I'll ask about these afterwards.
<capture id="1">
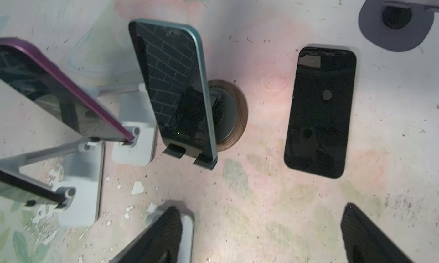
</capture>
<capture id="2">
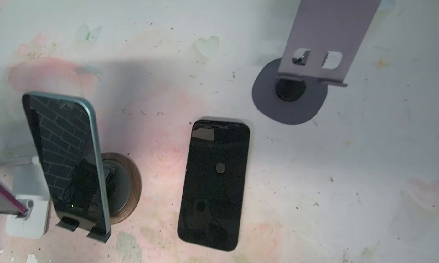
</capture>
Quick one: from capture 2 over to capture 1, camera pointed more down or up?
down

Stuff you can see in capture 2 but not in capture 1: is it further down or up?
up

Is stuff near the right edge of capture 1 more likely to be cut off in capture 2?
no

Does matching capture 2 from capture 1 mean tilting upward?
yes

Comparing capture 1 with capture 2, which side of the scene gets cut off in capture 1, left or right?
right

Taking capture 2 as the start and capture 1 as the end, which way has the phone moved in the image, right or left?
right

